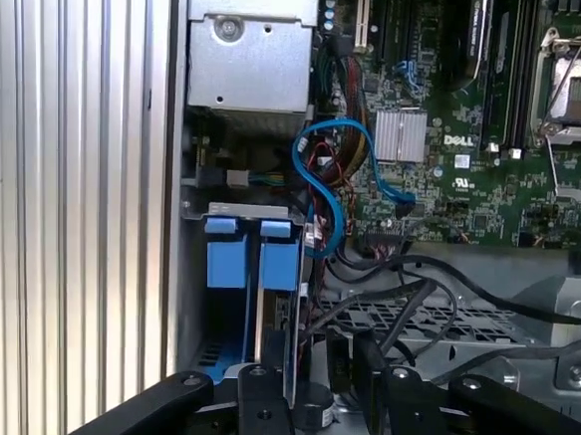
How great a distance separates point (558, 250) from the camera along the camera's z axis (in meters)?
0.359

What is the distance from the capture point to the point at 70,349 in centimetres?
37.4

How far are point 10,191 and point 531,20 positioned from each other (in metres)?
0.485

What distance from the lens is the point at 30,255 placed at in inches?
14.35

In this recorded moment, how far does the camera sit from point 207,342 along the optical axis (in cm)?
30.5

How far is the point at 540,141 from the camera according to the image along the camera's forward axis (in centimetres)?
35.1

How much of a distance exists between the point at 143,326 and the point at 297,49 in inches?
11.71

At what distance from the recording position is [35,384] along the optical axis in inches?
14.75

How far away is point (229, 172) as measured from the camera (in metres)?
0.265

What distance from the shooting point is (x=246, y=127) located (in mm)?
271

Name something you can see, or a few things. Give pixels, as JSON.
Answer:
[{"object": "light blue wire", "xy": [329, 198]}]

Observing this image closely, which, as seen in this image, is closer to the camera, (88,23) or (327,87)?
(327,87)

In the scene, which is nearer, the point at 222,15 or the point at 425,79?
the point at 222,15

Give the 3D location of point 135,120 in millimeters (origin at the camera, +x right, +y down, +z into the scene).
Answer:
(-142, -89, 360)

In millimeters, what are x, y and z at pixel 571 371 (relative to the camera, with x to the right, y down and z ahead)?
(207, 114, 288)

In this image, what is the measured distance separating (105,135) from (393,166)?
0.862 feet

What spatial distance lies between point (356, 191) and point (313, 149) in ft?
0.221

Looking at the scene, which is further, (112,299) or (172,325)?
(112,299)
